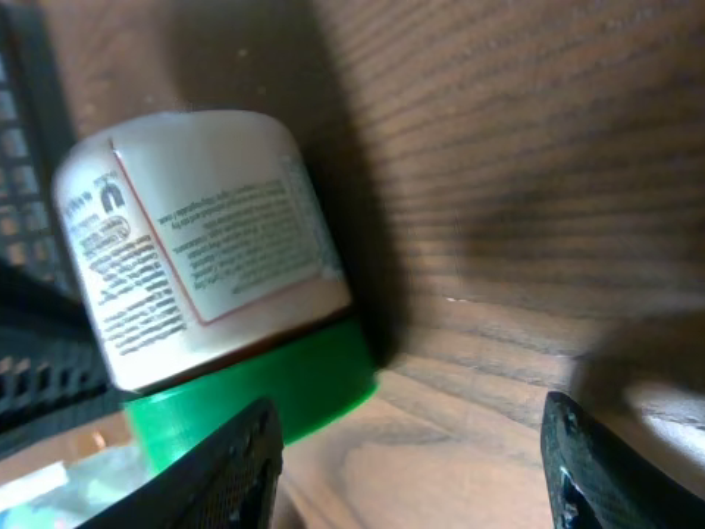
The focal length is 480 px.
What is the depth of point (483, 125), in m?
0.098
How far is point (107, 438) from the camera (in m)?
0.855
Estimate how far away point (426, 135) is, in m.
0.110
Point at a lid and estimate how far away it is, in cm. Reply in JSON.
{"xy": [313, 373], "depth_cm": 11.5}
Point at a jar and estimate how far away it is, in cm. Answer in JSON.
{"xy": [206, 259], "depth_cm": 10.7}
